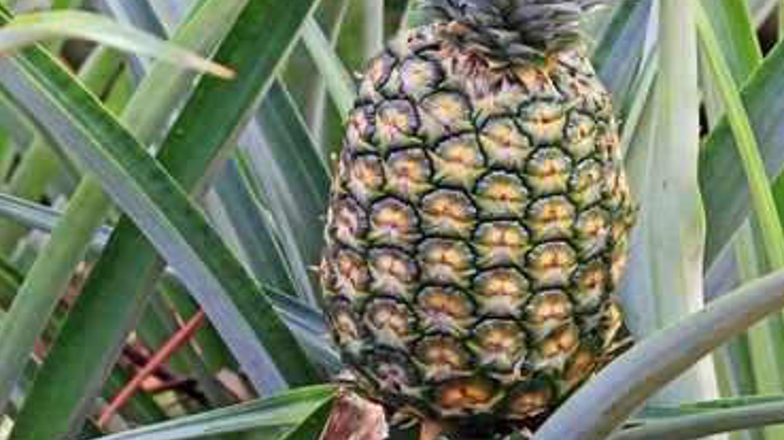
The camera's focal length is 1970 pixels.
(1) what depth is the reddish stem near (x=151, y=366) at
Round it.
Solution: about 41 inches
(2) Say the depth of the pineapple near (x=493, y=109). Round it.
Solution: about 32 inches
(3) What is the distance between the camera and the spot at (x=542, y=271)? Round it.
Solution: about 32 inches
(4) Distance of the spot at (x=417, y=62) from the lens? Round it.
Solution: about 33 inches
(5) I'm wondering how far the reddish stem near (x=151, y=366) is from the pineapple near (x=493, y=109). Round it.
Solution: about 13 inches
